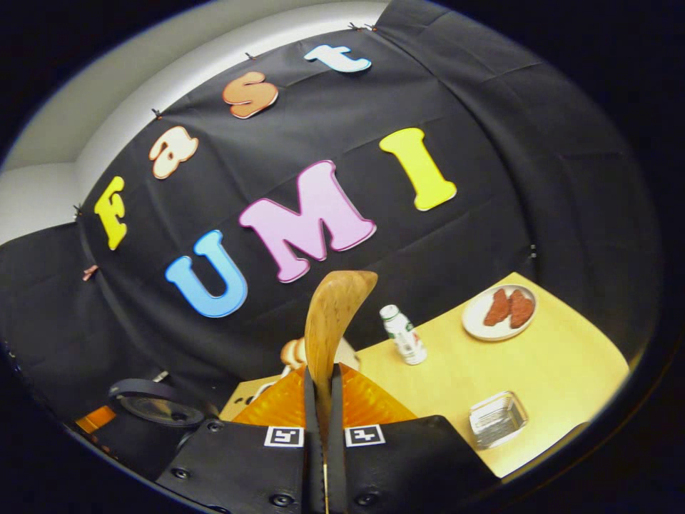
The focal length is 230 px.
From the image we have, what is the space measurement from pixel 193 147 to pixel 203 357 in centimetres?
98.0

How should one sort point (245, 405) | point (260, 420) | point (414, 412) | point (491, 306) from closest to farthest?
point (260, 420), point (414, 412), point (491, 306), point (245, 405)

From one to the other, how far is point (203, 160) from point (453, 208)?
2.989 ft

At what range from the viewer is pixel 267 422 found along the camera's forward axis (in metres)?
0.068

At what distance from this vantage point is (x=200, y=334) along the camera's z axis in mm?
763

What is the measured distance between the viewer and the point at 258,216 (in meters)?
0.710

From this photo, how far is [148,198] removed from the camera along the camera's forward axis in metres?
0.663

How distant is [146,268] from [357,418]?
0.995 meters

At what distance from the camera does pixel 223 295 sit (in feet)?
2.515

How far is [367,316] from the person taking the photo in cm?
76.7

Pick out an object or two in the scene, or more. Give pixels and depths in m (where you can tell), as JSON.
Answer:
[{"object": "wooden spoon", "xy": [330, 314], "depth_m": 0.114}, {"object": "table", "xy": [548, 371]}, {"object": "small tray", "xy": [496, 419]}, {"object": "bottle", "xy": [404, 335], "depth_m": 0.471}, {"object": "plate", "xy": [479, 318], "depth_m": 0.507}]

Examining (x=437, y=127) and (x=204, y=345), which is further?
(x=204, y=345)

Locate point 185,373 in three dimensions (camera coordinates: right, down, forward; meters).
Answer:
(-0.692, 0.600, 0.734)

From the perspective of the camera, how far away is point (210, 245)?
0.729 m

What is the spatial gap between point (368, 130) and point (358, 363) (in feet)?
2.693

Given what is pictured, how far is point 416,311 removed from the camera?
2.502ft

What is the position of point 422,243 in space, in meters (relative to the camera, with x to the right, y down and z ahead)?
(0.263, -0.052, 0.722)

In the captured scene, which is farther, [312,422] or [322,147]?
[322,147]
